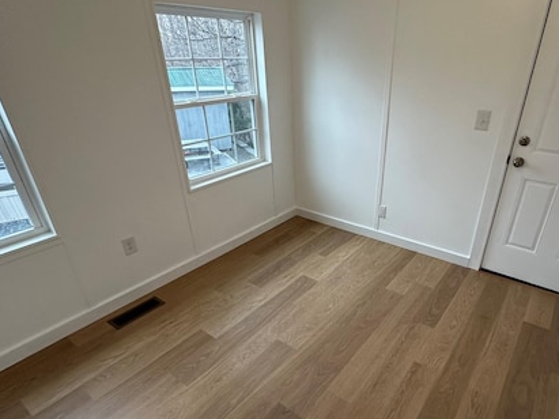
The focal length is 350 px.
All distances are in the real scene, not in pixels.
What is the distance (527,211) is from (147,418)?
102 inches

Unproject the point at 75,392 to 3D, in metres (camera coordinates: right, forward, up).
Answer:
(-1.01, 1.87, -0.94)

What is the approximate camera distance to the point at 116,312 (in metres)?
2.43

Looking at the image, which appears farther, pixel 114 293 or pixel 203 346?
pixel 114 293

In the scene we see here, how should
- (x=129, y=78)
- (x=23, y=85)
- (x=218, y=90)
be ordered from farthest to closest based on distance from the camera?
(x=218, y=90), (x=129, y=78), (x=23, y=85)

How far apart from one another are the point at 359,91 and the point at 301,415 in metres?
2.35

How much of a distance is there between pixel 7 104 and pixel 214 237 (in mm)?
1488

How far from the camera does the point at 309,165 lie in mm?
3440

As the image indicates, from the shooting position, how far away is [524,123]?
2.11 metres

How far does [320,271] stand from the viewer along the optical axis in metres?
2.71

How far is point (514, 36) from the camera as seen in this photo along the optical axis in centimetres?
203

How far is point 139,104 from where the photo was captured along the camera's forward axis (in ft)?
7.72

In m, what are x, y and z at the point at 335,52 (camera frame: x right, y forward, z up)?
(0.47, 2.89, 1.23)

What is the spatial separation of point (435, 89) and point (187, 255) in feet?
7.21

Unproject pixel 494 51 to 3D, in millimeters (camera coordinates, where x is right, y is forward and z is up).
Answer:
(1350, 2122, 978)

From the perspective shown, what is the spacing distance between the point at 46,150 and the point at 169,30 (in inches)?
42.1

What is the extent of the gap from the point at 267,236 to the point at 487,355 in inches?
81.8

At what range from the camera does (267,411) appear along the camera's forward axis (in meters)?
1.64

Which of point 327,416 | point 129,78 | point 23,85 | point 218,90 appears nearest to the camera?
point 327,416

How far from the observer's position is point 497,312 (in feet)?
6.89

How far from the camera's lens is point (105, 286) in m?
2.39

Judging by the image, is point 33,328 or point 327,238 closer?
point 33,328
